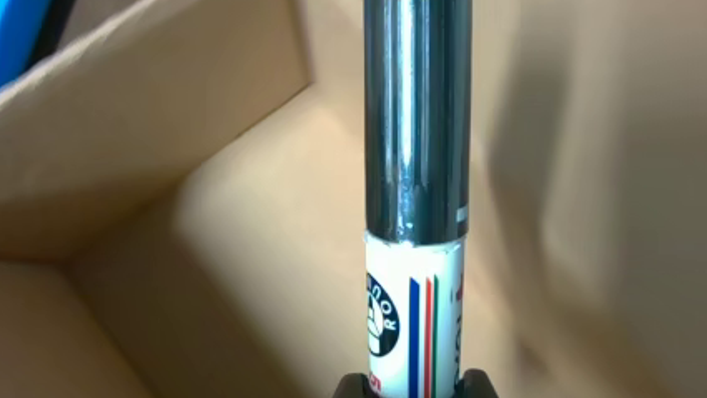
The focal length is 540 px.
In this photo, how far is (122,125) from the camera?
0.569 ft

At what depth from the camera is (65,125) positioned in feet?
0.515

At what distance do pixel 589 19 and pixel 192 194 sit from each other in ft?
0.547

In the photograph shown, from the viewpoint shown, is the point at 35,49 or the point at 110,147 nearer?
the point at 110,147

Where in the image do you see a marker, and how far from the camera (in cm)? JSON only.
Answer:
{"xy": [415, 122], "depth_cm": 7.2}

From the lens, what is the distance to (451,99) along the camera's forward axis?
0.236 ft

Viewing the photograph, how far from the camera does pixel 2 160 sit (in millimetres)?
153

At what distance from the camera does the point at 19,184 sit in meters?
0.166

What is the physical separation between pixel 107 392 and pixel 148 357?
28mm

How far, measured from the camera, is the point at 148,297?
22.8 cm

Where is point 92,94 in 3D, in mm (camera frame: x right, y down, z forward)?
(-69, -28, 152)

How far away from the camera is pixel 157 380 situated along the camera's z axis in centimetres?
22.2

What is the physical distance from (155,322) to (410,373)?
0.174 meters

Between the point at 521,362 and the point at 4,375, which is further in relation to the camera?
the point at 521,362

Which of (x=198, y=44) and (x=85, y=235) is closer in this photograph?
(x=198, y=44)

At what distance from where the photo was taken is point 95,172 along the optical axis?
0.187 metres

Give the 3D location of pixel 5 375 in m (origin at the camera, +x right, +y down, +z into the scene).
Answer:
(-0.096, 0.049, 0.157)

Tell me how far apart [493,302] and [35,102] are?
17.0 centimetres
